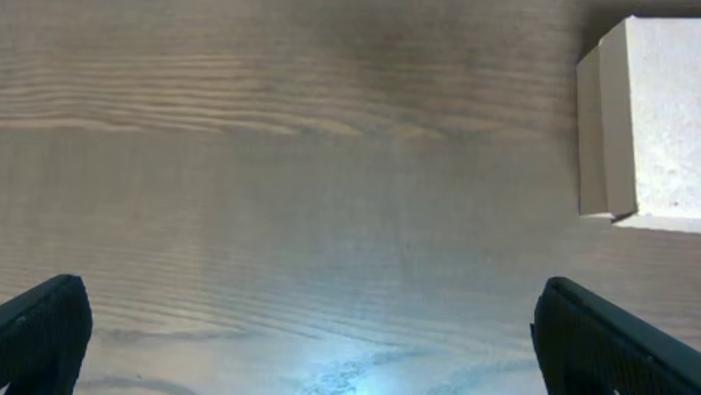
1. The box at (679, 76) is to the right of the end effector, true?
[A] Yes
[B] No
[A]
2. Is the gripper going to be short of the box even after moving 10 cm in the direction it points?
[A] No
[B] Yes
[B]
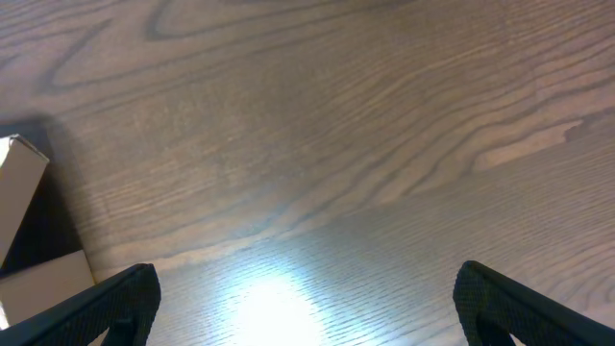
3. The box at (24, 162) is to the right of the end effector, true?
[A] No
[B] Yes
[A]
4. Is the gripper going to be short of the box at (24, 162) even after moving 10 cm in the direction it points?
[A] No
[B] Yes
[B]
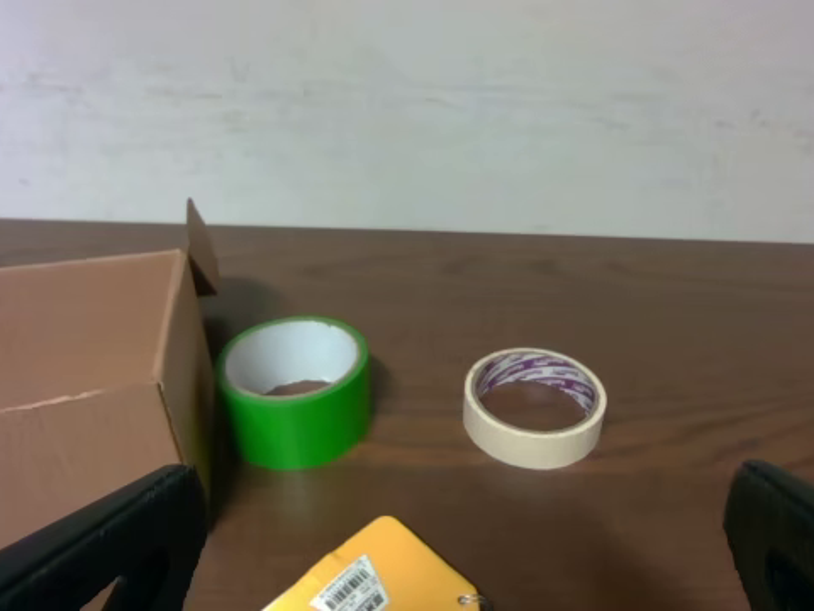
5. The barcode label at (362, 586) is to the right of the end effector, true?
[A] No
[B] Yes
[A]
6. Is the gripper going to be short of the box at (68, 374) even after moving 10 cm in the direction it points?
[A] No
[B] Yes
[B]
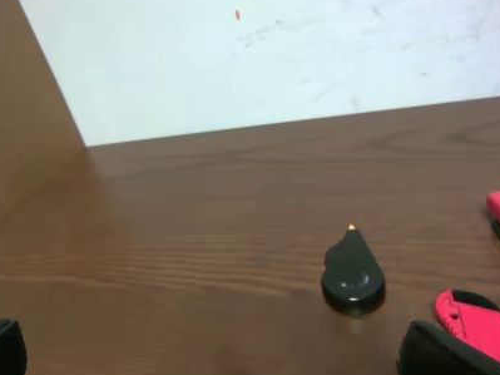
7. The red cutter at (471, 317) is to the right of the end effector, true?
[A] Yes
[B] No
[A]
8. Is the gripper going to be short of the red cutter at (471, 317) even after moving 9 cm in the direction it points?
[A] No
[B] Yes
[B]
